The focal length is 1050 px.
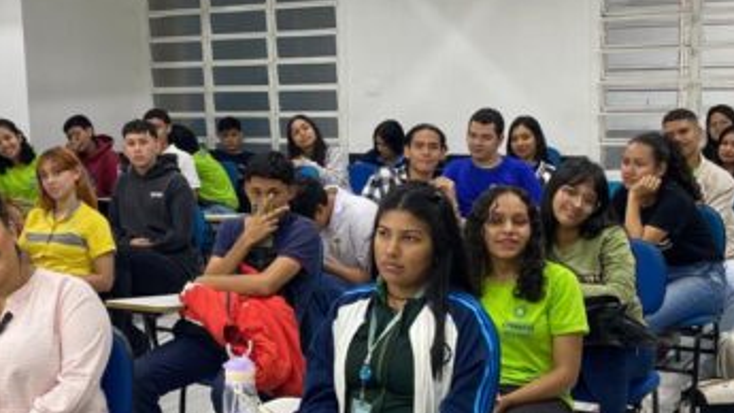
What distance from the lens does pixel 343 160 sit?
871 centimetres

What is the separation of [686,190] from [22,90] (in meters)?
5.04

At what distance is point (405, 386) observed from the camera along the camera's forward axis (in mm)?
2470

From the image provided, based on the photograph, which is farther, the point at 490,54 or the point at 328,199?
the point at 490,54

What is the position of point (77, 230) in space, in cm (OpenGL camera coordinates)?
(-121, -10, -435)

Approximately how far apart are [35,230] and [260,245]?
1287mm

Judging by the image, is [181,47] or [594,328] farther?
[181,47]

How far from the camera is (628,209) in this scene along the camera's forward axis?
4.69 m

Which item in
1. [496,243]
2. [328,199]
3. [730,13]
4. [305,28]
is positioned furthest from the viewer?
[305,28]

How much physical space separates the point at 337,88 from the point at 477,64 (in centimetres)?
130

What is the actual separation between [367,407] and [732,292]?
3.08 metres

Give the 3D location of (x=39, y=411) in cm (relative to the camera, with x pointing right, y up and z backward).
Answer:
(-81, -50, -252)

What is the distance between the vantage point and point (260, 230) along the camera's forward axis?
3.70m

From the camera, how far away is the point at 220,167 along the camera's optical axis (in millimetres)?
7759

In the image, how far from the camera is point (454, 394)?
238cm

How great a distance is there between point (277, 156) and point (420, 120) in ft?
16.5

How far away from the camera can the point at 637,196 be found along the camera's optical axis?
467 centimetres

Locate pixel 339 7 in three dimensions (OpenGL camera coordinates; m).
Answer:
(-0.24, 1.66, -8.99)

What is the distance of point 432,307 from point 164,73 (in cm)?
794

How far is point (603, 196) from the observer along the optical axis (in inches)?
147

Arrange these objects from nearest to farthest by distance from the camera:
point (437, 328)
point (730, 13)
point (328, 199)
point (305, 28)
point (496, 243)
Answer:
point (437, 328) → point (496, 243) → point (328, 199) → point (730, 13) → point (305, 28)

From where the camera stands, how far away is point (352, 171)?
7.39m
